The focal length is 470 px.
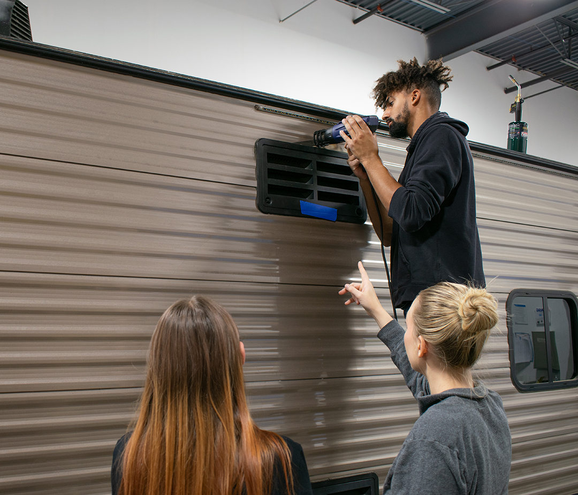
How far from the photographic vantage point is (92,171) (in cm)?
175

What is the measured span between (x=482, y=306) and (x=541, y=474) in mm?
2172

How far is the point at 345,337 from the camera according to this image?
2215mm

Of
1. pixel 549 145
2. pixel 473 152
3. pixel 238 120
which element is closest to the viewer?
pixel 238 120

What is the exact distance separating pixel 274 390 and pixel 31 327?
97 cm

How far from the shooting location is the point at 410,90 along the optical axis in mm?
2209

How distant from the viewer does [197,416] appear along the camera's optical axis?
1148 millimetres

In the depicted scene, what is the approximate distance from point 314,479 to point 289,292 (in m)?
0.81

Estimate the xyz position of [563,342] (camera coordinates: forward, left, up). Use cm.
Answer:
(321, -189, -65)

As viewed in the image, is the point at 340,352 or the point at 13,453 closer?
the point at 13,453

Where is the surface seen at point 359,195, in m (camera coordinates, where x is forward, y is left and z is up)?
(2.37, -0.36, 0.26)

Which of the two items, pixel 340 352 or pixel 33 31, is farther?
pixel 33 31

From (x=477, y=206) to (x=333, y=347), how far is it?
1.31m

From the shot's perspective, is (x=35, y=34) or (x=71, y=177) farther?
(x=35, y=34)

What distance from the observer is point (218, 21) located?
4.00 metres

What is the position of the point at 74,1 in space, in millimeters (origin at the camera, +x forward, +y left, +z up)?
(3371, 1551, 1777)

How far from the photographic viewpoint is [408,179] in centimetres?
193

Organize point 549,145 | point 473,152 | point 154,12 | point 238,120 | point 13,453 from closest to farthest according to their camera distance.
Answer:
point 13,453 → point 238,120 → point 473,152 → point 154,12 → point 549,145

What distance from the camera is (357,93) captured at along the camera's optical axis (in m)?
4.81

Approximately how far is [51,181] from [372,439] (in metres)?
1.78

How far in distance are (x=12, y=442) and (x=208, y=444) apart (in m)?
0.87

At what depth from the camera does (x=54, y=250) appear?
167cm

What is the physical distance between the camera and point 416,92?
2.18 m
